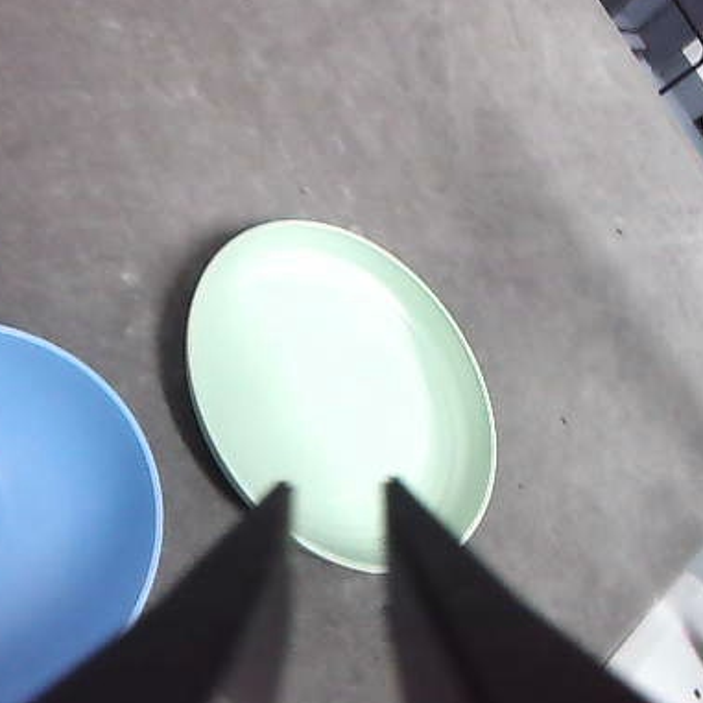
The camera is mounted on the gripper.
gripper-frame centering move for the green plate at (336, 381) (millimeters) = 4 to the left, 130 down
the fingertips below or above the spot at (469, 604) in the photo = above
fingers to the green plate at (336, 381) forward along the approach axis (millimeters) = 312
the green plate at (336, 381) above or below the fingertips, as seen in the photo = above
